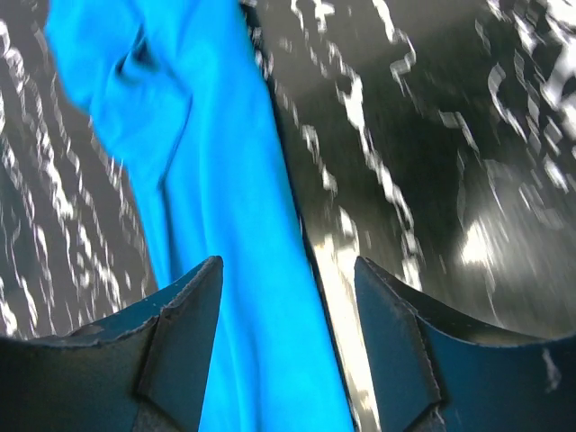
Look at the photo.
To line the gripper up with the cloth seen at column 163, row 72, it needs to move 3.8 inches to the left.
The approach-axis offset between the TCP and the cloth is 7.0 inches.
